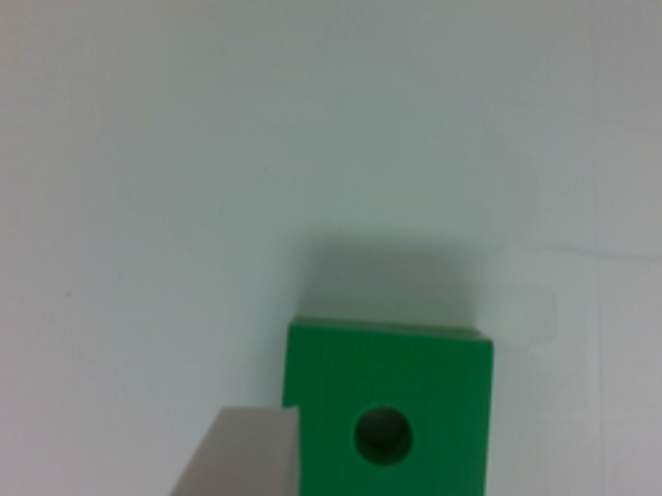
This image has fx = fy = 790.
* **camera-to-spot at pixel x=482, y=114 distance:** 25.5 cm.
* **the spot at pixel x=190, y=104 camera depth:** 25.5 cm.
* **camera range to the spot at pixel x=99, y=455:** 25.8 cm.
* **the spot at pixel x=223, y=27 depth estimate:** 25.5 cm.
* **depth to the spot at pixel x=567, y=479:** 25.8 cm.
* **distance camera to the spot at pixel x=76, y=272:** 25.6 cm.
